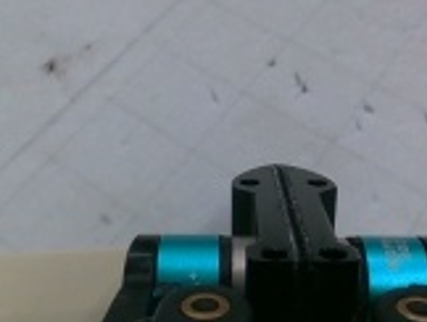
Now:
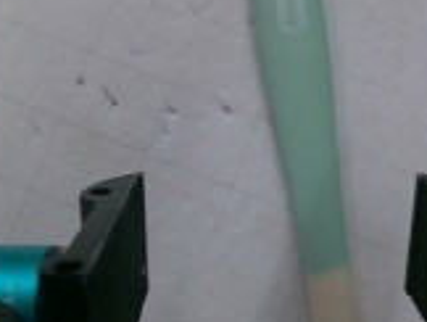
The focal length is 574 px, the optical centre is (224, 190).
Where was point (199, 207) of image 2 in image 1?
[389, 210]
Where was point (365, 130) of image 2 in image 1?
out of view
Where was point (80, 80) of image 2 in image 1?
[271, 62]
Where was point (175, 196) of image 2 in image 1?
[361, 193]
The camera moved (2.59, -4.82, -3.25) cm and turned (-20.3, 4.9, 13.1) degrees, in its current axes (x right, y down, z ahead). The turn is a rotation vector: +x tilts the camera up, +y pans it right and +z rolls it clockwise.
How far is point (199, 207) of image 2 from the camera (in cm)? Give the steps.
In image 1: (389, 210)
Lens distortion: small
Corrected for the turn = (389, 210) rotated by (20.3, -4.9, -13.1) degrees = (322, -31)
Parallax in y = -31 - 207 = -238 px
Pixels from centre = -31 - 190 = -221 px
Depth = (focal length * move down - pixels from centre * move ahead) / parallax = (574 * (-4.82) - (-221) * (-3.25)) / (-238) = (-2766.68 - 718.25) / (-238) = -3484.93 / (-238) = 14.6 cm
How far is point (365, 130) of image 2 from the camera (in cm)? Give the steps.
In image 1: out of view, so can't triangulate
Estimated depth: about 15.0 cm
